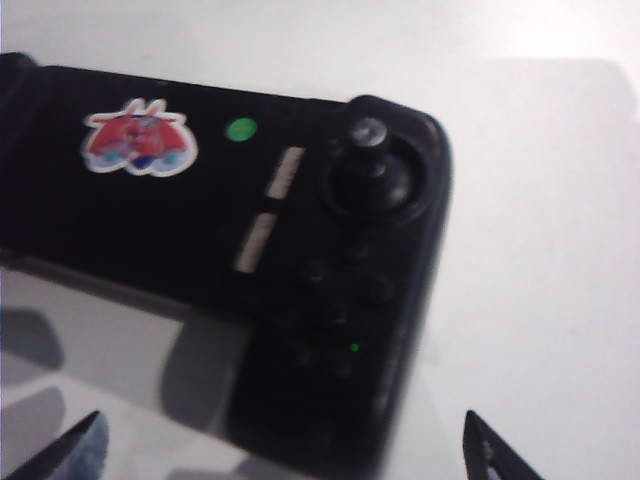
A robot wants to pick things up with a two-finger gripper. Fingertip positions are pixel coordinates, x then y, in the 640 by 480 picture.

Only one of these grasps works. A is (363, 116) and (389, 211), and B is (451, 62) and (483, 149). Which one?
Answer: A

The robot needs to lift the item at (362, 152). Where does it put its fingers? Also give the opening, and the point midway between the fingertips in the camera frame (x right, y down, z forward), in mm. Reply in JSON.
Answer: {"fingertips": [[328, 221], [411, 105]], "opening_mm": 43, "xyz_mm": [13, -21, 124]}

